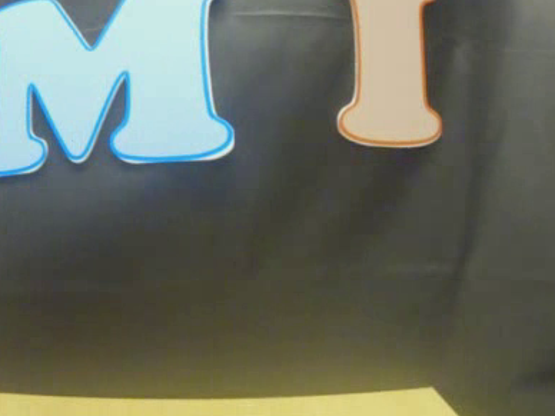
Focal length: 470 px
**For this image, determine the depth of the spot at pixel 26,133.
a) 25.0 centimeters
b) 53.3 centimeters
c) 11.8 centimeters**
b)

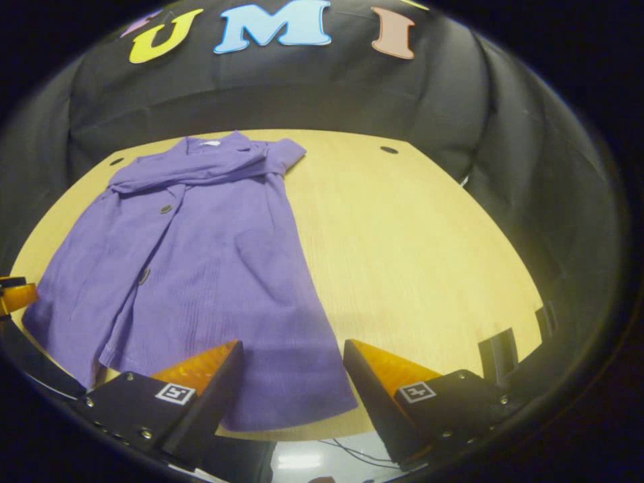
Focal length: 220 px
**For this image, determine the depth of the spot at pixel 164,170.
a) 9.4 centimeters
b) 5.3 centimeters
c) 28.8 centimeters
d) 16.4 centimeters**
c)

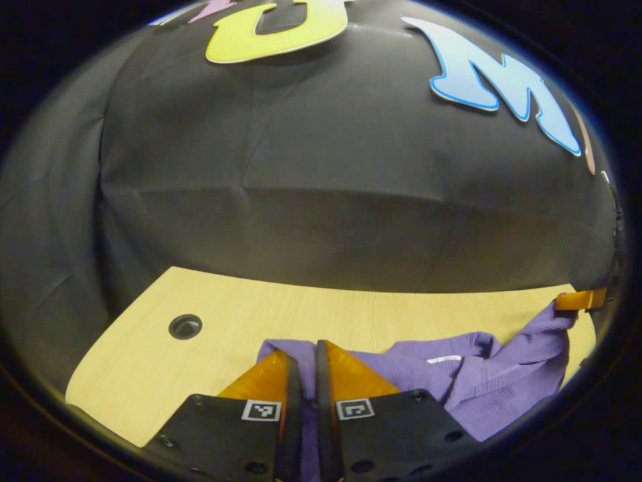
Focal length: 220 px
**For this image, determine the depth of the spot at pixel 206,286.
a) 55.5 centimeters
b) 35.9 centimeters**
b)

